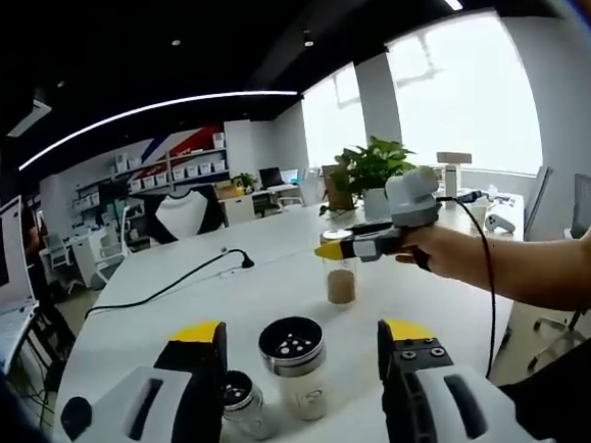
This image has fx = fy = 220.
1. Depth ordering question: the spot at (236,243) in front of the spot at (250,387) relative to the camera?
No.
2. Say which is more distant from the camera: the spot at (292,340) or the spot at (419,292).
Between the spot at (292,340) and the spot at (419,292), the greater distance from the camera belongs to the spot at (419,292).
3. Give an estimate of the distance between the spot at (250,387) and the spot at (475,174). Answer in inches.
The segment joining the spot at (250,387) and the spot at (475,174) has a length of 96.4 in.
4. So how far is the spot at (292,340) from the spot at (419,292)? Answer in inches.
The Euclidean distance from the spot at (292,340) to the spot at (419,292) measures 12.4 in.
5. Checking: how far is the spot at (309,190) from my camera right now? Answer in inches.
The spot at (309,190) is at a depth of 74.0 in.
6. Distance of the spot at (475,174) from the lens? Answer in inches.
The z-distance from the camera to the spot at (475,174) is 62.4 in.
